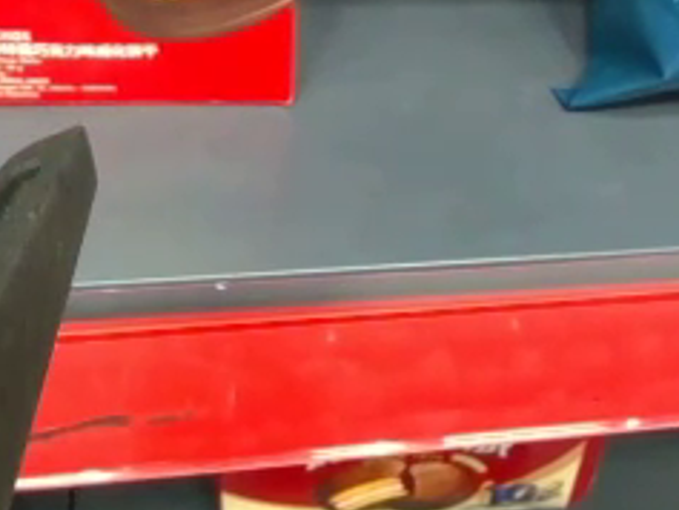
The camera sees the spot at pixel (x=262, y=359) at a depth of 8.8 inches.
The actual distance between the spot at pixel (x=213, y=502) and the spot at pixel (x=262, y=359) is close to 17.1 inches.
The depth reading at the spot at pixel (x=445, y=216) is 9.5 inches.
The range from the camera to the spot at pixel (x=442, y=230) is 9.3 inches.
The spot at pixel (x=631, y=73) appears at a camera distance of 10.6 inches.
